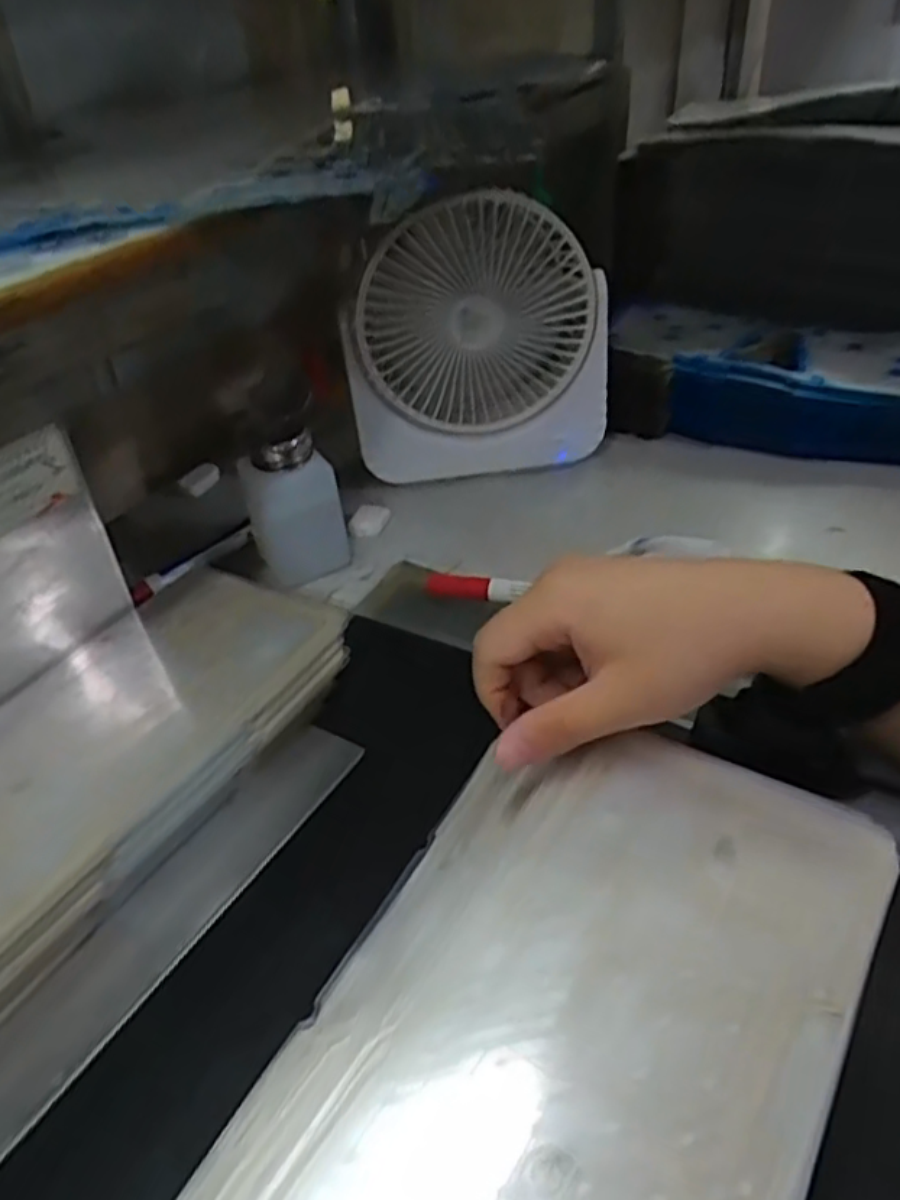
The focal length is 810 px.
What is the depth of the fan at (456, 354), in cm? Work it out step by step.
Edge pixels: (476, 189), (476, 475)
Actual size ≈ 20.8 cm
Apparent size = 475 - 189 = 286 px
Distance from the camera = focal length × actual size / apparent size = 810 × 20.8 / 286 = 58.9 cm
